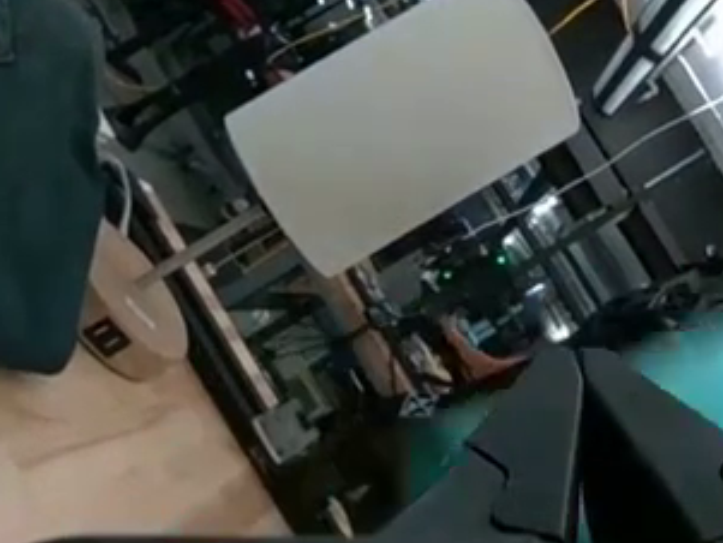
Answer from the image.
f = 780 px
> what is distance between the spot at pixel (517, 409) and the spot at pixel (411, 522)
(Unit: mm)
~24 mm
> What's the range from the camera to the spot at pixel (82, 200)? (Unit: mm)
It's about 537 mm away.
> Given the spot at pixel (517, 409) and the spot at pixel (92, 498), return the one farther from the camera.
The more distant is the spot at pixel (92, 498).
